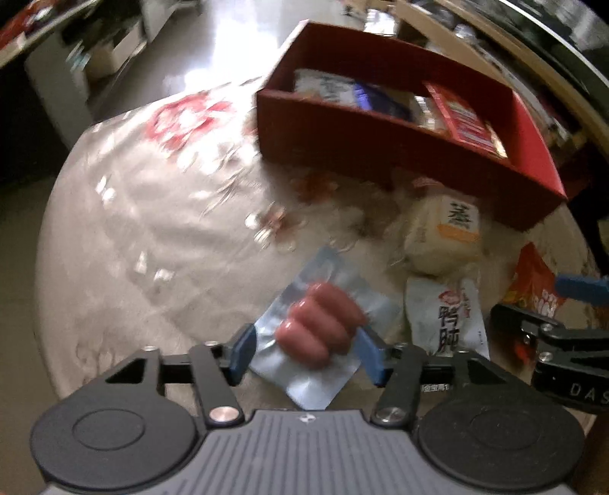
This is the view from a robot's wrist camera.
Estimate the true distance between the spot at (128, 401) and the spot at (165, 155). [metres]
=> ~0.220 m
depth from camera for the spot at (86, 265)
[metres]
=> Maybe 0.171 m.
From this vantage point, how far off is the spot at (515, 187) in metres?
=> The camera is 0.180 m from the spot at (515, 187).
Of the spot at (165, 155) and the spot at (461, 265), which lies nearer to the camera?
=> The spot at (461, 265).
How far back is the spot at (427, 171) relative to the spot at (128, 401), as seen by the camera in metres?
=> The spot at (427, 171) is 0.139 m farther back.
Is the spot at (345, 314) more distant from the camera than 0.25 m? Reply YES or NO.
=> NO
How far is the spot at (86, 265) located from the spot at (427, 171) in metres?
=> I get 0.274 m.
